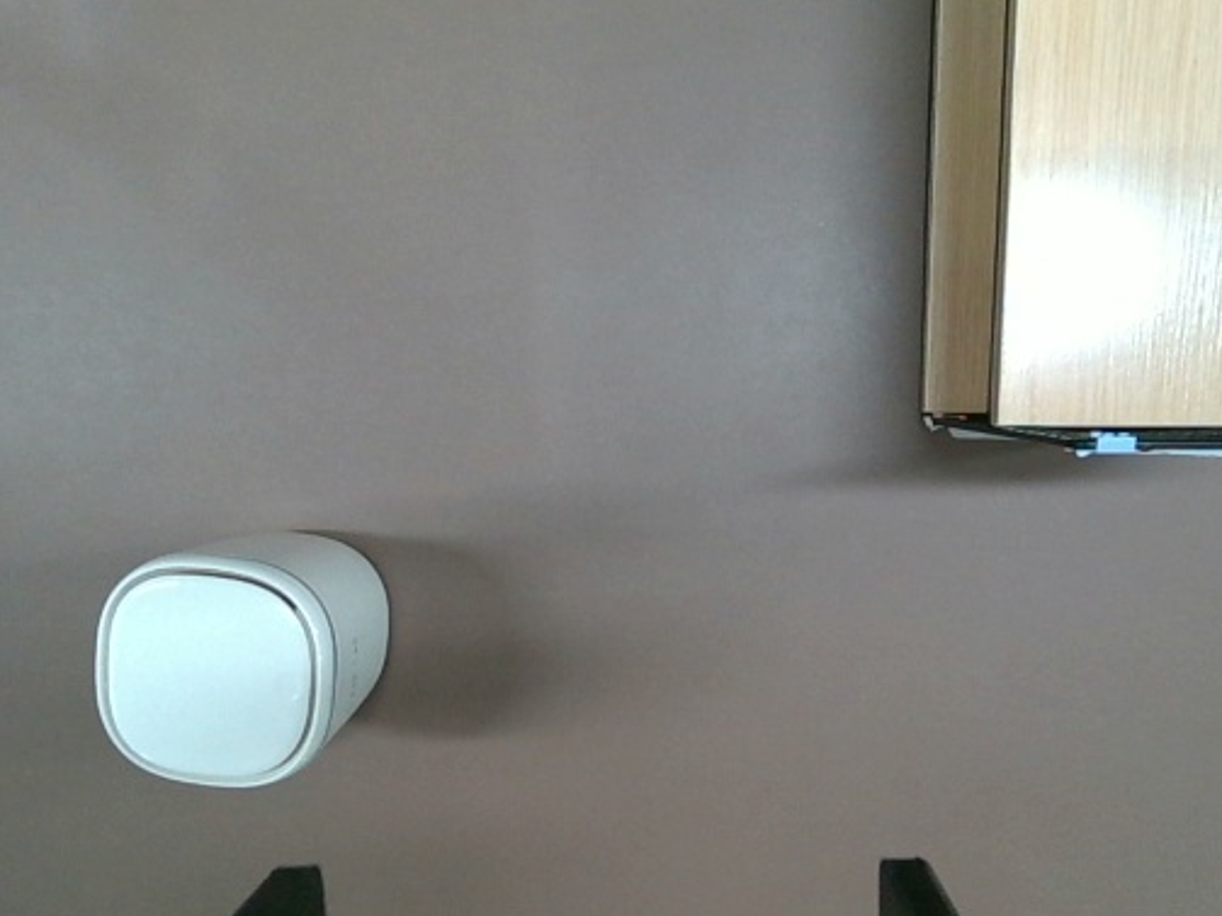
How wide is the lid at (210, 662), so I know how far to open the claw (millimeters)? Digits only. 118
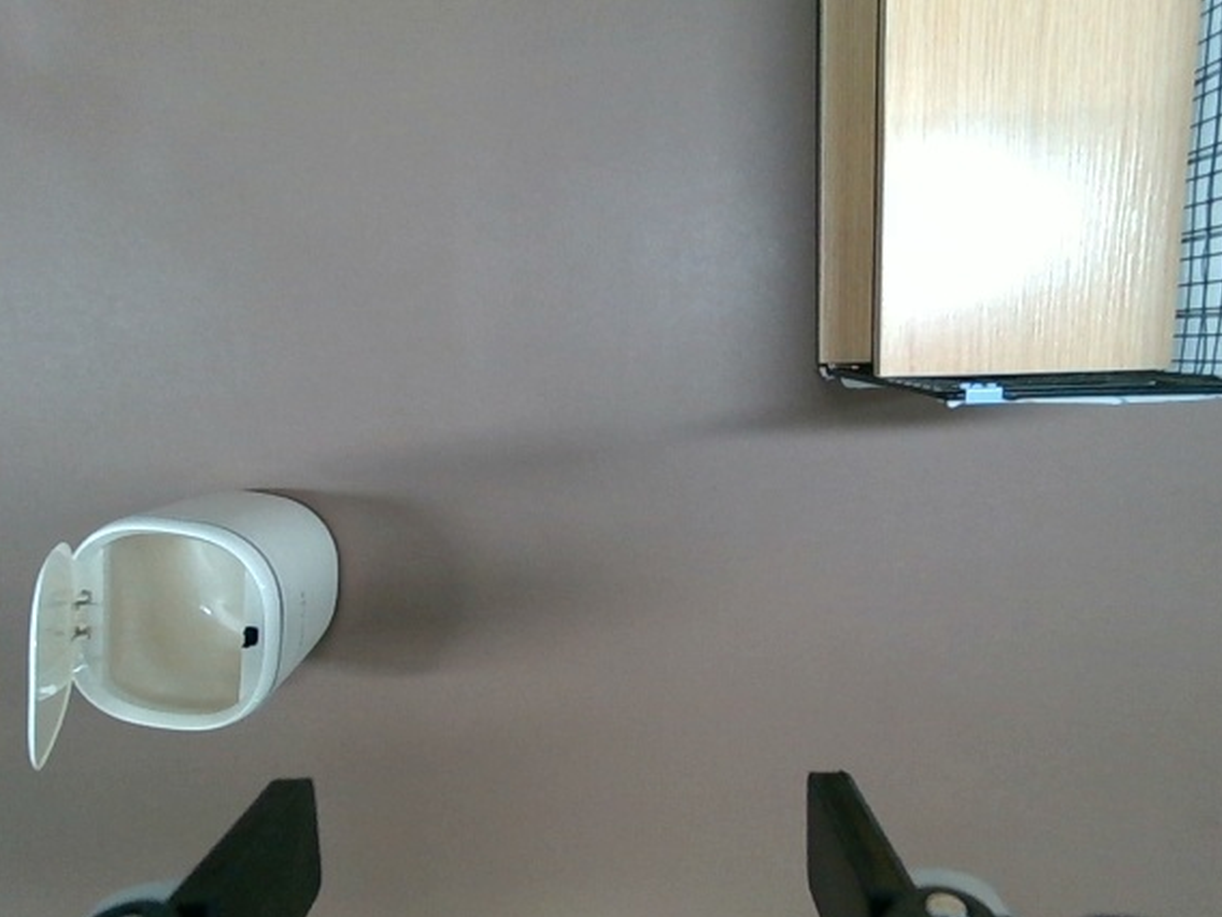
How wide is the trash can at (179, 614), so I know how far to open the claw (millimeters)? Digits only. 134
